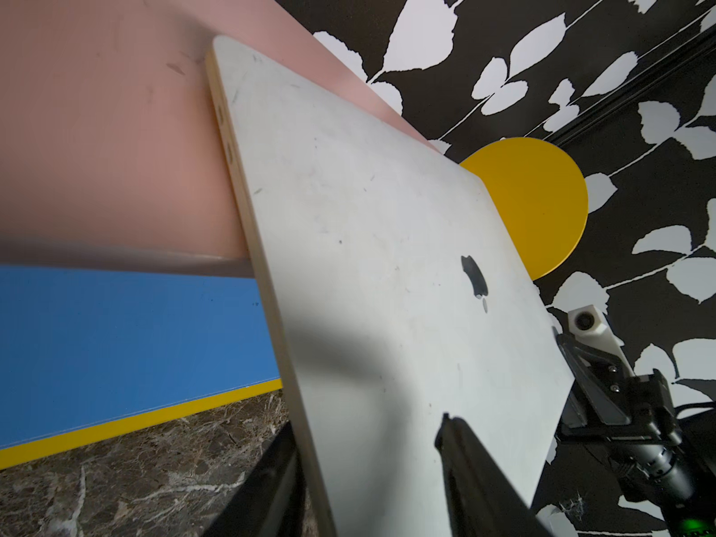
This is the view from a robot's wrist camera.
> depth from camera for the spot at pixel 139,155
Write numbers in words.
nine centimetres
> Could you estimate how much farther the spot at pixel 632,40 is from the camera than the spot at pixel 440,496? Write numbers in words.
thirty-nine centimetres
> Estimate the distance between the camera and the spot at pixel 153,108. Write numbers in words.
ten centimetres
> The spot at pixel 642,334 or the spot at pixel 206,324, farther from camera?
the spot at pixel 642,334
